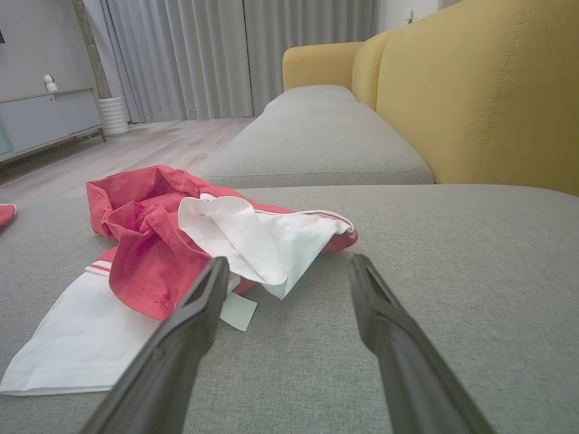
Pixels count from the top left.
So how far is the point at x=206, y=149 from the point at x=439, y=202, in centimetres? It comes to 225.1 centimetres.
Looking from the camera, how much further away is the point at x=33, y=58 than the point at x=404, y=189, in centimetres? About 209.2 centimetres.
Please tell me the depth of the point at x=131, y=61 as seen from the camera. Give it in centimetres. Its depth is about 365.9 centimetres.
Which of these two is further from the camera: the point at x=206, y=149, the point at x=439, y=202? I'd go with the point at x=206, y=149.
Which would the camera see as farther away: the point at x=414, y=286 or the point at x=281, y=387? The point at x=414, y=286.
The point at x=33, y=58 and the point at x=404, y=189: distance, in centimetres? Around 343.3 centimetres, point to point.
Now find how far the point at x=131, y=61 is from the point at x=281, y=387. Give it in centimetres. Looks like 443.7 centimetres.
